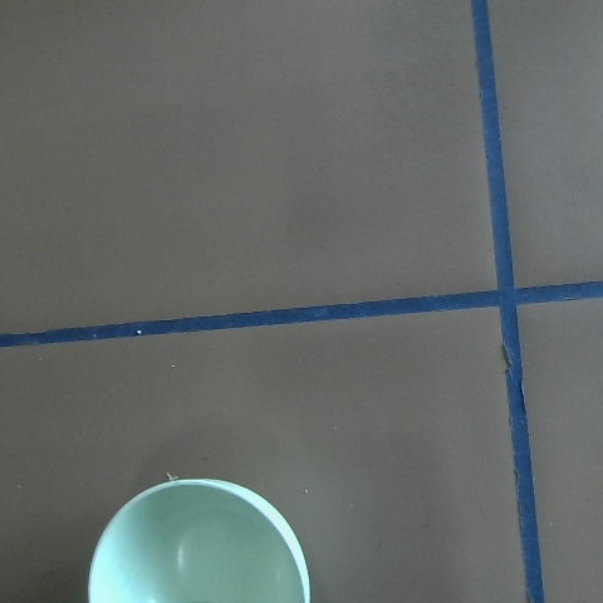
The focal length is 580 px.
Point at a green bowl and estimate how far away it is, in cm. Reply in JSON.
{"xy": [192, 540], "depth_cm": 38.2}
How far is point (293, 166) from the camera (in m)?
0.397
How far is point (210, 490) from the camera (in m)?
0.359
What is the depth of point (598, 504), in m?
0.347
